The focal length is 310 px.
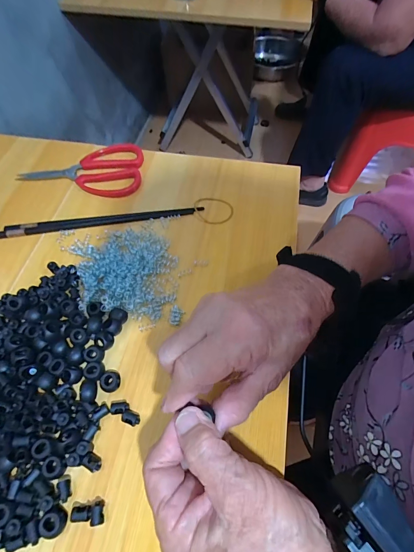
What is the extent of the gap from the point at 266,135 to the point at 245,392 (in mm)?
1416

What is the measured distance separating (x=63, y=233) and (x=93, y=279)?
0.312 feet

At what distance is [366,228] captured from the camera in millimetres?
273

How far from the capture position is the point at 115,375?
0.28 metres

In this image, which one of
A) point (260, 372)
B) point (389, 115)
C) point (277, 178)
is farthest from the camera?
point (389, 115)

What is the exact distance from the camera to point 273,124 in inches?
53.59

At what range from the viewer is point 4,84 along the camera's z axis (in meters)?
0.67

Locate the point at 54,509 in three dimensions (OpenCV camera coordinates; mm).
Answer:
(-111, 171, 225)

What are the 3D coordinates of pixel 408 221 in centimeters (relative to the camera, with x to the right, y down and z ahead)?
(18.7, -5.0, 27.3)

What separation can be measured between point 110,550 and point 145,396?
10.6cm

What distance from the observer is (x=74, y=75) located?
869mm

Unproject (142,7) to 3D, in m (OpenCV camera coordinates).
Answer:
(-0.147, -0.620, 0.732)

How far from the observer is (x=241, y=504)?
0.16 meters

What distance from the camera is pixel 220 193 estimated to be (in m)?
0.40

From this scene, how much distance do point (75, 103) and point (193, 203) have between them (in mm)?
732

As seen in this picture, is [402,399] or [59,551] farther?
[402,399]

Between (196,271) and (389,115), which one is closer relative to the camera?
(196,271)

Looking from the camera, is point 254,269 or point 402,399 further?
point 254,269

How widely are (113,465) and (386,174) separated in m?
1.35

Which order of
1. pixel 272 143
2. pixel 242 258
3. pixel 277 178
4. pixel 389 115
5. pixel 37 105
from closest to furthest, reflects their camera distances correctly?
pixel 242 258, pixel 277 178, pixel 37 105, pixel 389 115, pixel 272 143

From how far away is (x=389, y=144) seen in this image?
92.0cm

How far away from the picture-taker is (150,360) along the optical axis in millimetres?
290

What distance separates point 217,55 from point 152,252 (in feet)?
3.53
